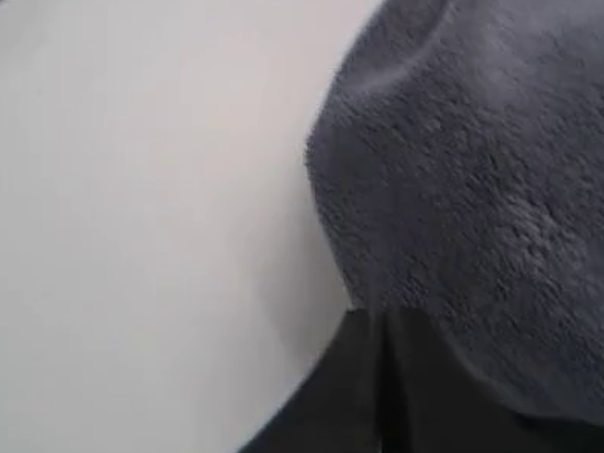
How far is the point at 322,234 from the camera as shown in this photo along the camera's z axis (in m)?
0.334

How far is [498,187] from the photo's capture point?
0.647 feet

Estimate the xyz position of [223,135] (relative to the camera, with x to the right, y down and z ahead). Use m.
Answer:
(-0.036, -0.043, 0.357)

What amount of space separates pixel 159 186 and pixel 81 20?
102 millimetres

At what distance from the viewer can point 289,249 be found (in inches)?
13.22

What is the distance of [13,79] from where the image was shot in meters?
0.394

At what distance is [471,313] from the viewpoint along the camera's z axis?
0.211m

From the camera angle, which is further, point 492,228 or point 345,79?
point 345,79

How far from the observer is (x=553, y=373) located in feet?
0.665

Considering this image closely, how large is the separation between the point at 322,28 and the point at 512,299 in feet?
0.658

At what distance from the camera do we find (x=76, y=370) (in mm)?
348

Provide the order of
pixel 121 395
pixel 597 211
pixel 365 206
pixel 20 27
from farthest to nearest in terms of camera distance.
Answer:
pixel 20 27 > pixel 121 395 > pixel 365 206 > pixel 597 211

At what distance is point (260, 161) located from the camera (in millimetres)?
350

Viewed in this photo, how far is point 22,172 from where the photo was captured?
379 millimetres

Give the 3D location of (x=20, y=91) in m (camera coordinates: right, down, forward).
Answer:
(-0.138, -0.067, 0.391)

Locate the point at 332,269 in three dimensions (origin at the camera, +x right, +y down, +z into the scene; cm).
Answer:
(1.3, 1.9, 32.9)

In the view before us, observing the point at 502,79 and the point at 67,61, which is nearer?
the point at 502,79

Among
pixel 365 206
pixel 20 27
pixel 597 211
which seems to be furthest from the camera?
pixel 20 27

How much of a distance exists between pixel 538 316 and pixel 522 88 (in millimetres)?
60

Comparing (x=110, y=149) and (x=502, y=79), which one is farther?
(x=110, y=149)

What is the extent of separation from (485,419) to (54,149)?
13.01 inches

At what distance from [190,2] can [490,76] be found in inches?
8.66

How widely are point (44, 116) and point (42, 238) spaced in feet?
0.202
